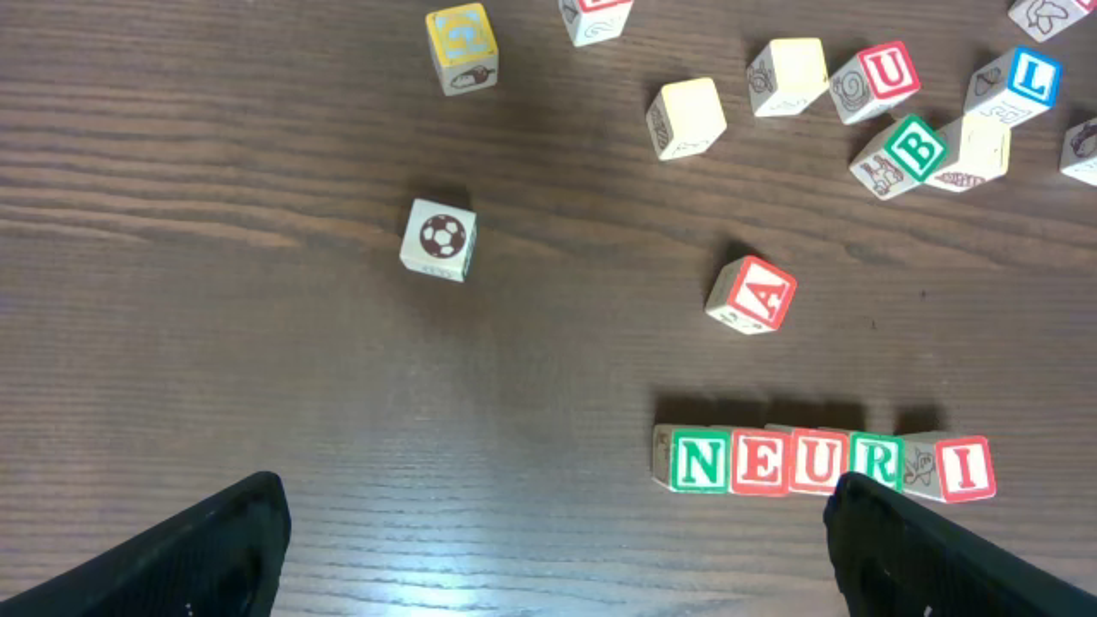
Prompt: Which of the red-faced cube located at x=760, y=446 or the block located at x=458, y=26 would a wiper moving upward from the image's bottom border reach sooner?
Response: The red-faced cube

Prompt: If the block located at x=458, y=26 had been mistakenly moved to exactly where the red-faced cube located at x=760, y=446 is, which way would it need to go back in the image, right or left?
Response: Left

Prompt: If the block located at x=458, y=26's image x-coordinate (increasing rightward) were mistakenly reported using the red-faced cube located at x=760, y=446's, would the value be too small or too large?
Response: Too large

